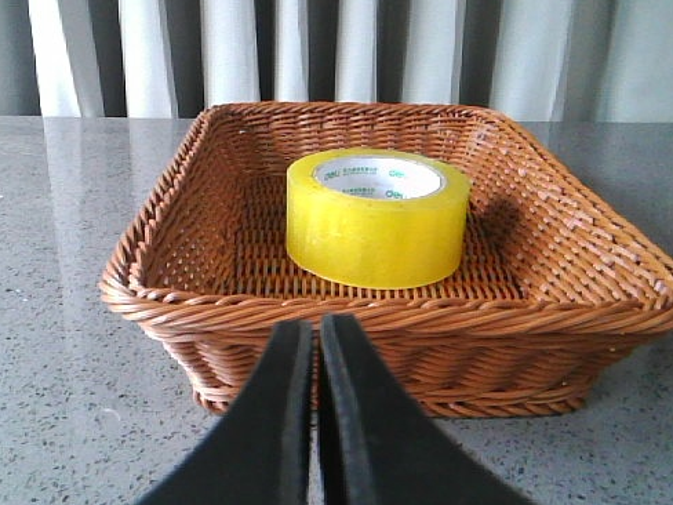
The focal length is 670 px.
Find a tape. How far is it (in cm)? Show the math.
Pixel: (375, 220)
Endpoints: (288, 210), (463, 226)
Span in the image = sqrt((463 - 288)^2 + (226 - 210)^2) = 176 px
Actual span: about 10.3 cm
Distance from the camera = focal length * actual span / span in the image = 670 * 10.3 / 176 = 39.2 cm
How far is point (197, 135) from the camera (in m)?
0.462
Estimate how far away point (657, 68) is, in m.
0.781
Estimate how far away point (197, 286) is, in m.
0.349
